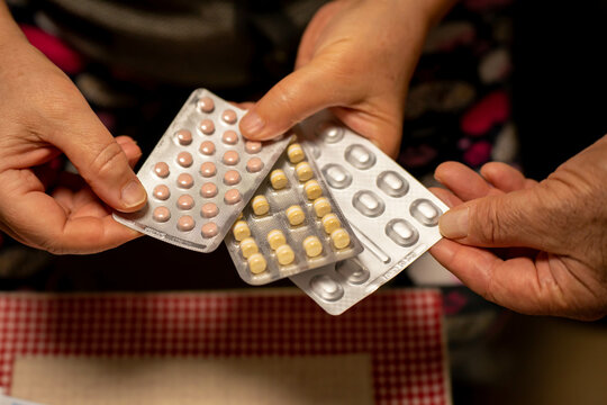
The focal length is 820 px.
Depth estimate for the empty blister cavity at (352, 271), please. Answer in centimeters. roughly 36.6cm
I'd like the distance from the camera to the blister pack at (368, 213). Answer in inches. roughly 14.9in
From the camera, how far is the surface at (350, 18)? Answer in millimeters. roughly 397mm
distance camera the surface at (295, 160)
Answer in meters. roughly 0.380m
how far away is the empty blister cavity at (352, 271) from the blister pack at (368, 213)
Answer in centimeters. roughly 3.0cm
